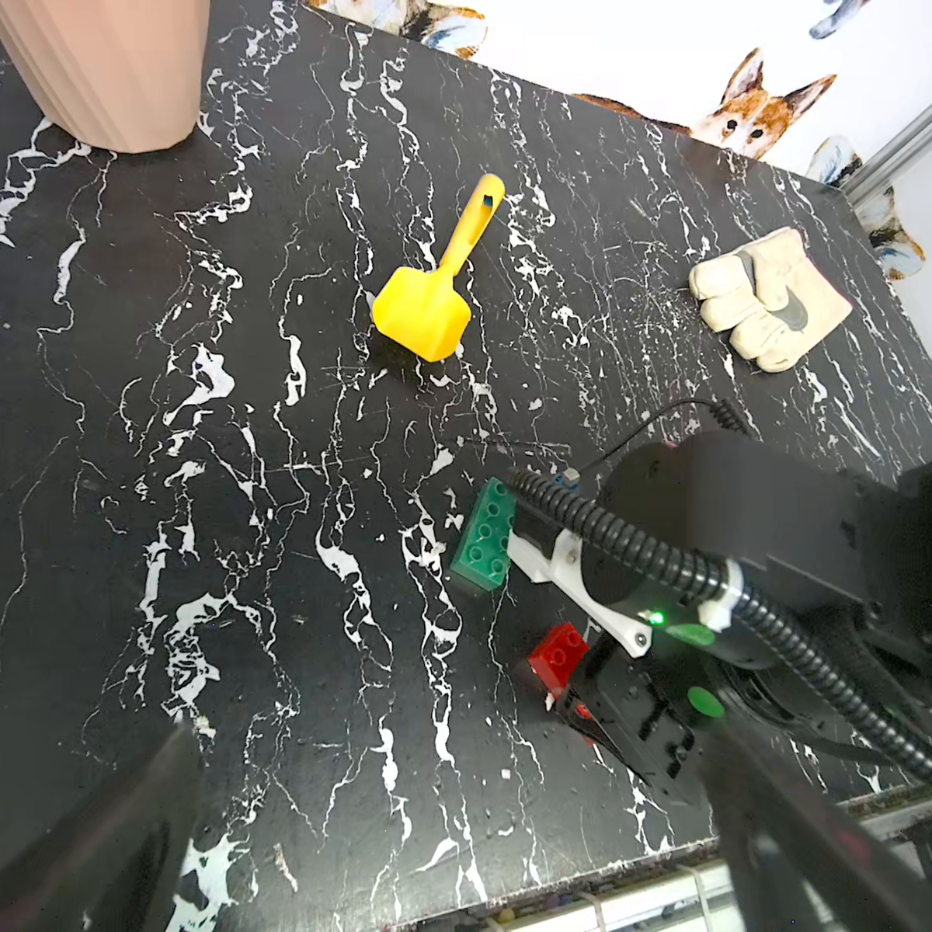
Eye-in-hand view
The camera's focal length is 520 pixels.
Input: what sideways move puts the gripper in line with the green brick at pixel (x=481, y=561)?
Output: Right 1.6 centimeters.
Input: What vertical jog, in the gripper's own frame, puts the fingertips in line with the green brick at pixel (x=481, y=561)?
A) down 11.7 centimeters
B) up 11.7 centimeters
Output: A
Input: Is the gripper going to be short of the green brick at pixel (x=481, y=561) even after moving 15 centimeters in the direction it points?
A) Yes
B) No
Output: A
